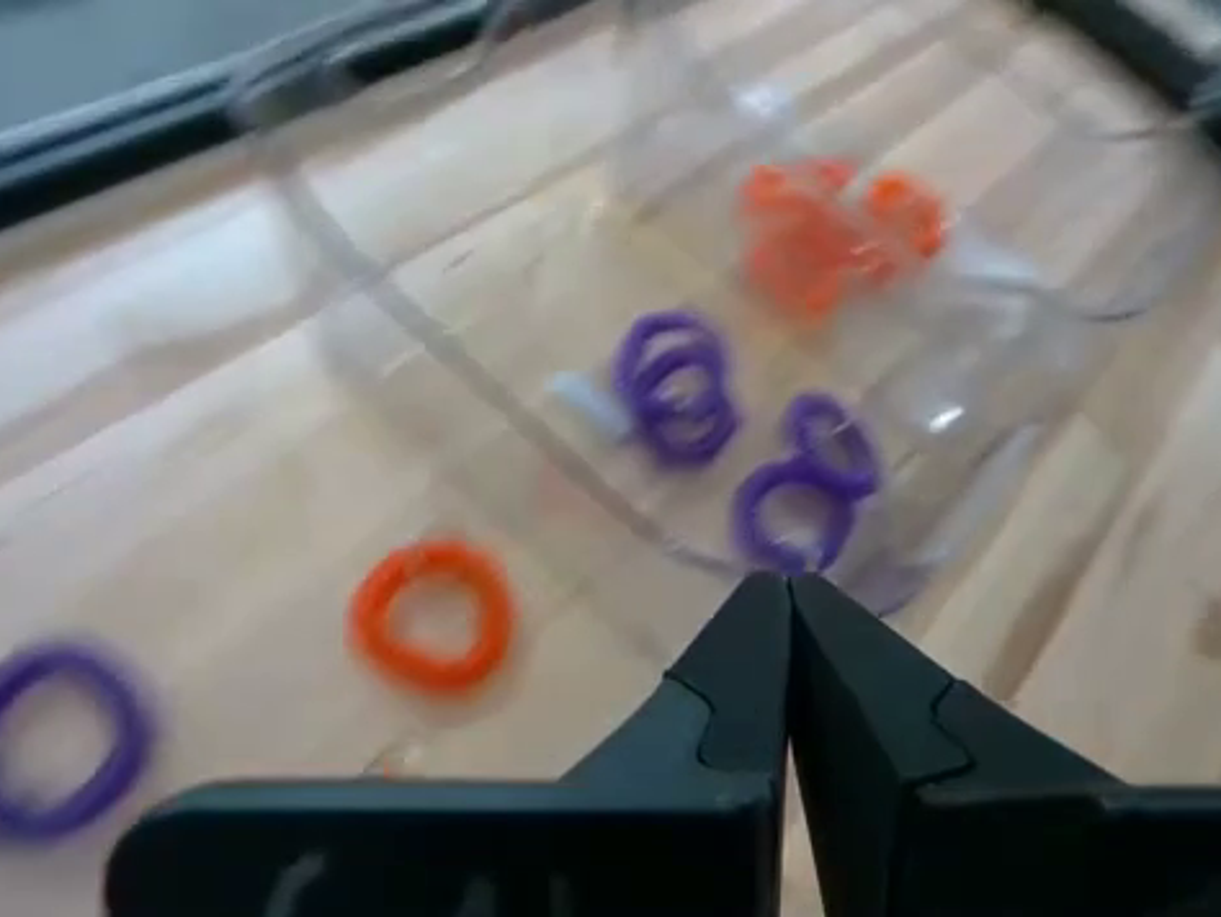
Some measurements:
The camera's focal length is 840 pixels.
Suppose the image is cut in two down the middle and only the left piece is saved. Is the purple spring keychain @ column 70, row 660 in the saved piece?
yes

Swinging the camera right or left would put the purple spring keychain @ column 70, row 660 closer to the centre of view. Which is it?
left

